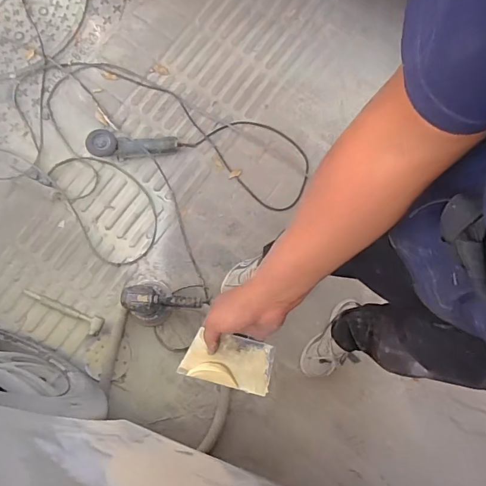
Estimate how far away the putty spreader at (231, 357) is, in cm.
61.6
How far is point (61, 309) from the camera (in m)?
1.26
